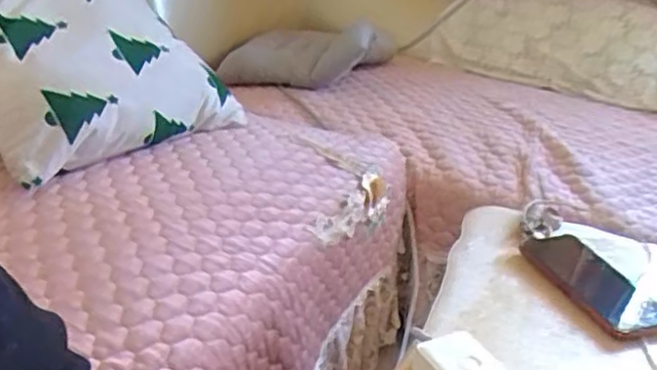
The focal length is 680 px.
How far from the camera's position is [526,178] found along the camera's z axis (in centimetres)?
122.8

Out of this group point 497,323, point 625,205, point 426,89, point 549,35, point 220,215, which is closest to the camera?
point 497,323

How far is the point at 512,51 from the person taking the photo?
1729 mm

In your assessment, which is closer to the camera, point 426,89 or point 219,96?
point 219,96

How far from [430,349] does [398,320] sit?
29.25 inches

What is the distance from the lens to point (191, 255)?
0.781 m

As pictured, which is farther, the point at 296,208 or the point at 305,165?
the point at 305,165

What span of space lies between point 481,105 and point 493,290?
2.722 ft

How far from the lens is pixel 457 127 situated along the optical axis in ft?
4.442

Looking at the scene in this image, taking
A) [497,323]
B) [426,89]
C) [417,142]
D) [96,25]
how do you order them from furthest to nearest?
[426,89]
[417,142]
[96,25]
[497,323]

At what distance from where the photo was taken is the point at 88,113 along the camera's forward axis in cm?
90.1

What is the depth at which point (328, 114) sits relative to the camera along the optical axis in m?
1.372

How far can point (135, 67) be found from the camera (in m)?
0.975

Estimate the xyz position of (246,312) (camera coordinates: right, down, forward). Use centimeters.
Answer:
(-8.9, 13.7, 73.8)

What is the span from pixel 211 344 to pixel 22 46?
1.654 ft

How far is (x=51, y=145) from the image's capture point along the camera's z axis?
867 mm

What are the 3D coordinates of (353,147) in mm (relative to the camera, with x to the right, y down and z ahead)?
(43, -64, 1156)

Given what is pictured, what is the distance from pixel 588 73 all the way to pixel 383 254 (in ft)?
2.853

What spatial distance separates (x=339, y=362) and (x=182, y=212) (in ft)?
1.141

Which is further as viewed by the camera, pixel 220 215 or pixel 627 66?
pixel 627 66

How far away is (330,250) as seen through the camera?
2.975 ft

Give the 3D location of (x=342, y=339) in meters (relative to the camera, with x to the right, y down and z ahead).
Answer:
(0.022, 0.232, 1.032)

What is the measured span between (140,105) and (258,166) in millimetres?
186
